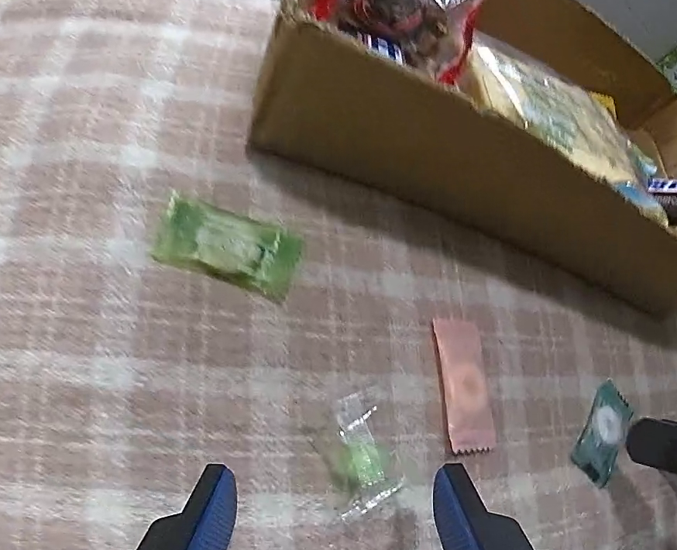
**Question:** what is distance of point (355, 277) to the camera
**Answer:** 170 millimetres

**Question:** I want to know how far point (169, 164) is from the camera.
**Answer:** 162 millimetres

**Question:** How much distance separates the camera from point (198, 427)?
**Answer:** 130 millimetres

**Question:** What's the range from the camera to point (607, 183)?
**Answer:** 149 millimetres

**Question:** Point (517, 315) is how far from the camera?
**Answer:** 192 millimetres

